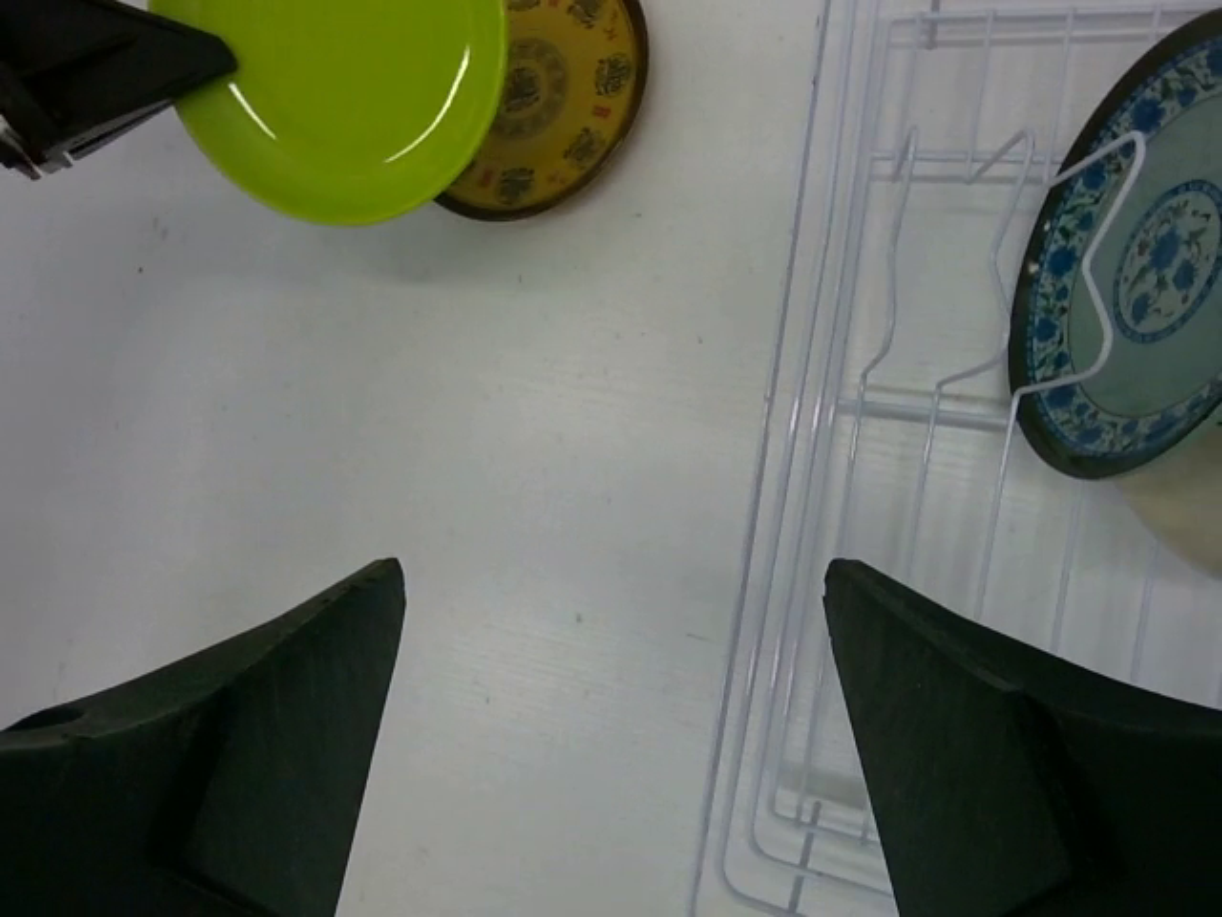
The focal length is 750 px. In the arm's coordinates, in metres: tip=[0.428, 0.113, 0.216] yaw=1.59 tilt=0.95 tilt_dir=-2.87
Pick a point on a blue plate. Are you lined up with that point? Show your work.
Blue plate: pixel (1110, 425)
Spot straight below the gripper: (768, 538)
Gap right in the picture ≈ 0.130 m
Gap up in the picture ≈ 0.043 m
Picture right, in the arm's axes = (cos(yaw), sin(yaw)) = (cos(1.59), sin(1.59)) = (-0.019, 1.000)
Picture up, in the arm's axes = (-sin(yaw), cos(yaw)) = (-1.000, -0.019)
Move = gap right × picture right + gap up × picture up = 0.130 × (-0.019, 1.000) + 0.043 × (-1.000, -0.019) = (-0.045, 0.129) m
New position = tip + move = (0.428, 0.113) + (-0.045, 0.129) = (0.383, 0.242) m
Distance to move = √((-0.045)² + 0.129²) = 0.137 m
Lined up (within 0.02 m)? 0.137 ≥ 0.02, so no
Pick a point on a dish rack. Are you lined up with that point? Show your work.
Dish rack: pixel (948, 113)
Spot straight below the gripper: (768, 538)
Gap right in the picture ≈ 0.087 m
Gap up in the picture ≈ 0.193 m
Picture right, in the arm's axes = (cos(yaw), sin(yaw)) = (cos(1.59), sin(1.59)) = (-0.019, 1.000)
Picture up, in the arm's axes = (-sin(yaw), cos(yaw)) = (-1.000, -0.019)
Move = gap right × picture right + gap up × picture up = 0.087 × (-0.019, 1.000) + 0.193 × (-1.000, -0.019) = (-0.195, 0.083) m
New position = tip + move = (0.428, 0.113) + (-0.195, 0.083) = (0.233, 0.196) m
Distance to move = √((-0.195)² + 0.083²) = 0.212 m
Lined up (within 0.02 m)? 0.212 ≥ 0.02, so no
